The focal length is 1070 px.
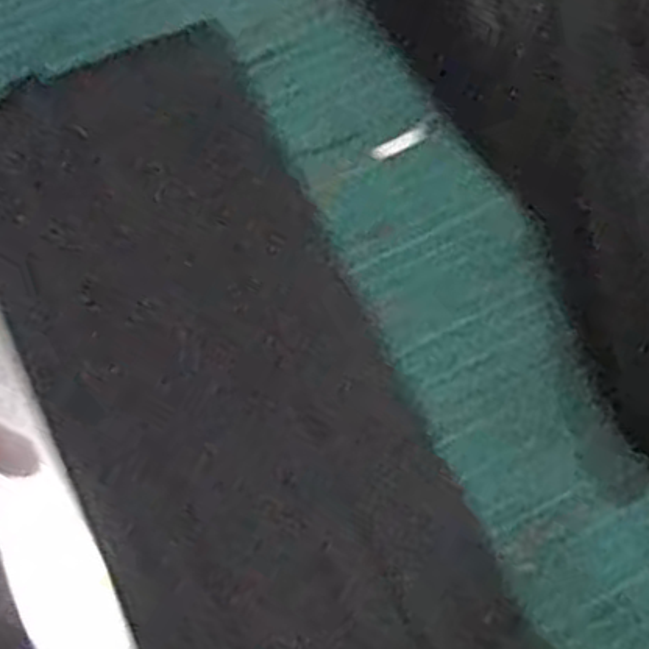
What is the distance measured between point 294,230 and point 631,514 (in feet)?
0.74

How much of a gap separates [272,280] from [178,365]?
0.220 ft

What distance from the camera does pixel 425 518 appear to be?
0.55 meters

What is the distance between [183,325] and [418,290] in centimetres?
12.7

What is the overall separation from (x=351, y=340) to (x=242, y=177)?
108mm

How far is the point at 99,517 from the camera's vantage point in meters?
0.54

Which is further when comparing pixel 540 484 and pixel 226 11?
pixel 226 11

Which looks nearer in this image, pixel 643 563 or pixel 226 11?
pixel 643 563

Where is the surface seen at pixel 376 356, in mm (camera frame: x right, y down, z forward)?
(27, 16, 570)

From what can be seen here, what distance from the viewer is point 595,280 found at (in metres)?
0.58

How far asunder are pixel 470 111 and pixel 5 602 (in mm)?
351

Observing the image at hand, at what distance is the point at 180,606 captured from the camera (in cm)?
53.7

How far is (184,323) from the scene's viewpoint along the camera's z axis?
56.7cm

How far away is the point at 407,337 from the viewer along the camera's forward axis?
22.54 inches

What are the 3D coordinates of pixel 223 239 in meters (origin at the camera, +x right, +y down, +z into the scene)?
(-0.054, -0.046, 0.575)

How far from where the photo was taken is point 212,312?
569mm

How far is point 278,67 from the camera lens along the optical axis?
1.978 ft

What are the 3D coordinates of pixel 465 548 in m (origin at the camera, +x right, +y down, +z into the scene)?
(0.070, 0.110, 0.546)

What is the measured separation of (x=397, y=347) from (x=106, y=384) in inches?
5.99

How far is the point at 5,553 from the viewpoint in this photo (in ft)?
1.66
